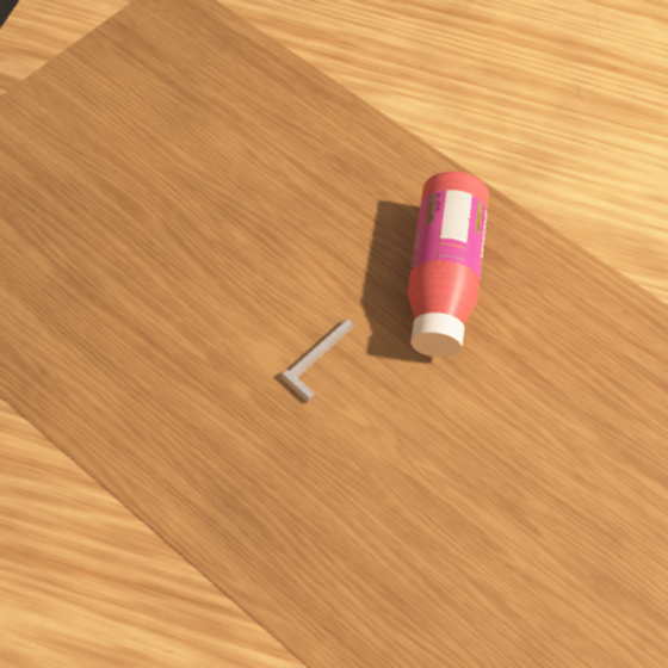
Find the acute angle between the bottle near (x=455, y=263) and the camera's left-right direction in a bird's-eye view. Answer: approx. 81 degrees
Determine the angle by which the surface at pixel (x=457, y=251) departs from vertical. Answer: approx. 81 degrees
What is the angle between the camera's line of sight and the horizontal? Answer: approx. 61 degrees
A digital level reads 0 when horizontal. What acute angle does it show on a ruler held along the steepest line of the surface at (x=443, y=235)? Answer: approx. 18 degrees
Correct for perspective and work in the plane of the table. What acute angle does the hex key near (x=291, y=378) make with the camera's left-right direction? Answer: approx. 47 degrees
